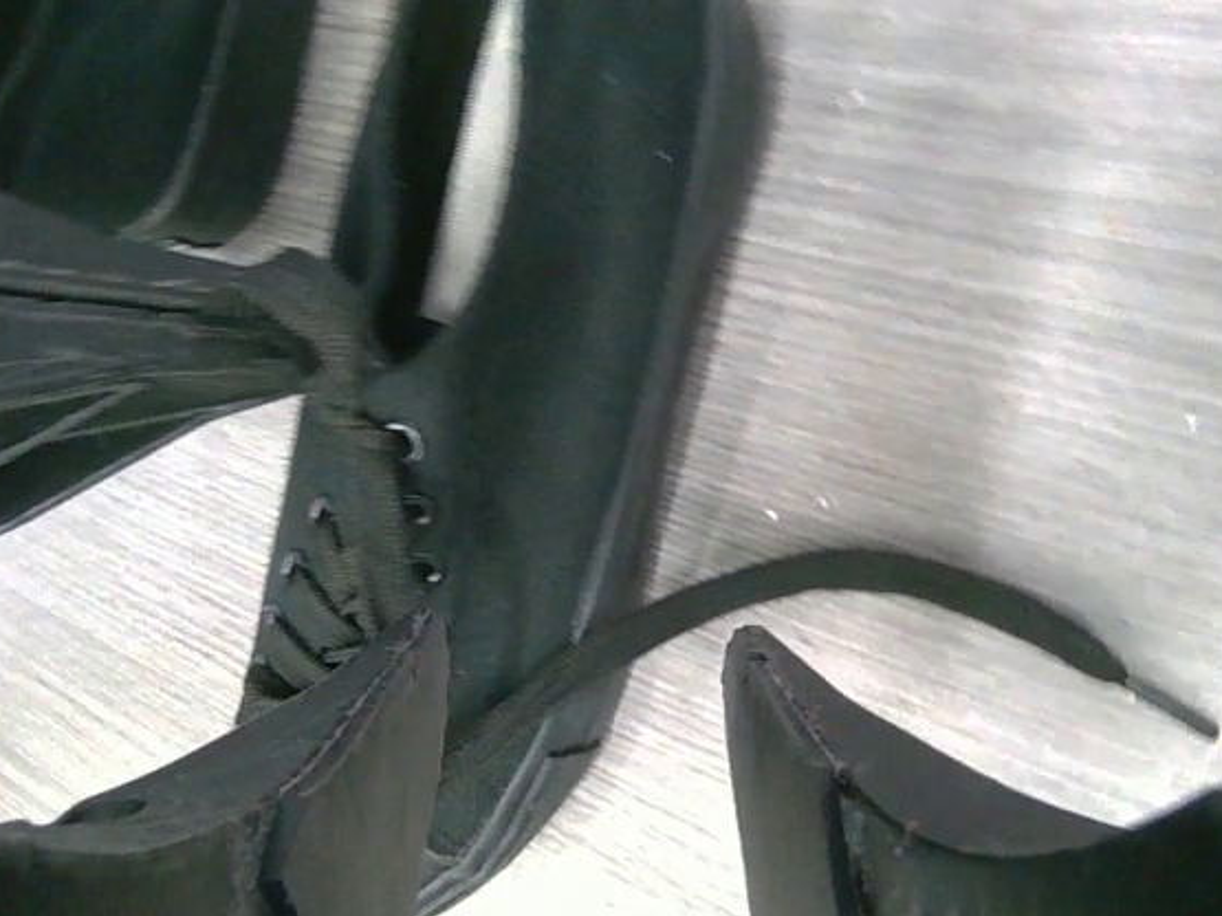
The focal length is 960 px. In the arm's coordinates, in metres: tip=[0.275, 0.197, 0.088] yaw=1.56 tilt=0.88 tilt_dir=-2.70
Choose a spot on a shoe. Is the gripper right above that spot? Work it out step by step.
Shoe: pixel (100, 104)
Going straight down, the gripper lands at: (743, 574)
Gap right in the picture ≈ -0.143 m
Gap up in the picture ≈ 0.107 m
Picture right, in the arm's axes = (cos(yaw), sin(yaw)) = (cos(1.56), sin(1.56)) = (0.011, 1.000)
Picture up, in the arm's axes = (-sin(yaw), cos(yaw)) = (-1.000, 0.011)
Move = gap right * picture right + gap up * picture up = -0.143 * (0.011, 1.000) + 0.107 * (-1.000, 0.011) = (-0.109, -0.142) m
New position = tip + move = (0.275, 0.197) + (-0.109, -0.142) = (0.166, 0.055) m
Distance to move = sqrt((-0.109)^2 + (-0.142)^2) = 0.179 m
Lined up (within 0.02 m)? 0.179 >= 0.02, so no
